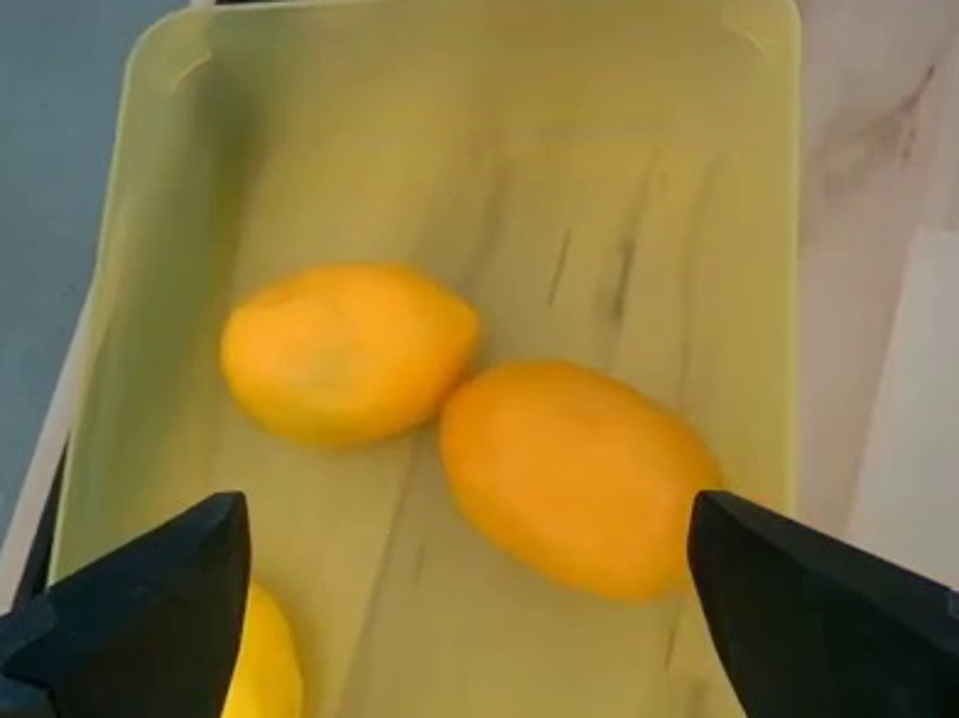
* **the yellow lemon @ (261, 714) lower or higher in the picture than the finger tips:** Lower
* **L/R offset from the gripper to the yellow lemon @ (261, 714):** Left by 50 millimetres
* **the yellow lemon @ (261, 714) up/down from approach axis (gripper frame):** Down by 109 millimetres
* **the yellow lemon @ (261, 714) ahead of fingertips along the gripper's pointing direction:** 87 millimetres
